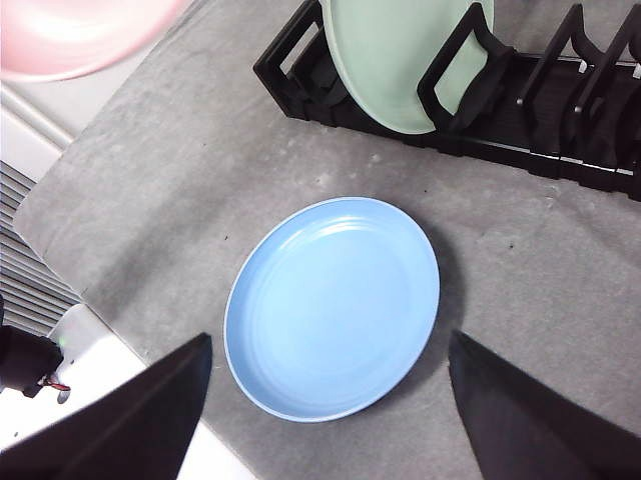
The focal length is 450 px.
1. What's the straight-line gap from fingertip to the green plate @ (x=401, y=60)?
approximately 0.345 metres
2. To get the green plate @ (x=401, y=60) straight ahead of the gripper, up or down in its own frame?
up
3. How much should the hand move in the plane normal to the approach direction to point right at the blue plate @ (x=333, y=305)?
right 0.004 metres, then down 0.124 metres
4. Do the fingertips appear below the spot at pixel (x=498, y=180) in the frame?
yes
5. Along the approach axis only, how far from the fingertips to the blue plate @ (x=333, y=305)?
approximately 0.240 metres
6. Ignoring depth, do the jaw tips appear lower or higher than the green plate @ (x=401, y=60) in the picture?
lower
